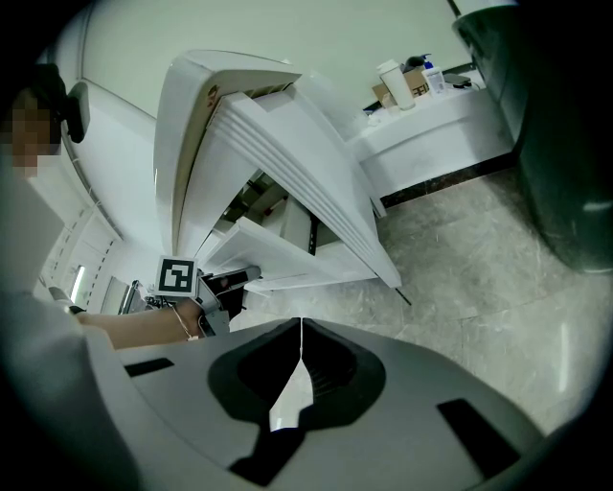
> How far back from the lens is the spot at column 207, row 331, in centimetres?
19.2
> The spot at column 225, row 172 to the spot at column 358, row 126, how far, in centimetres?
57.0
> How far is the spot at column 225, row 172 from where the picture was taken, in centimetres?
18.5
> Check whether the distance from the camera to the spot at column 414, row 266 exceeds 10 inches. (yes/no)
Yes.
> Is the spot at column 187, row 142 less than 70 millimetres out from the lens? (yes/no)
No.
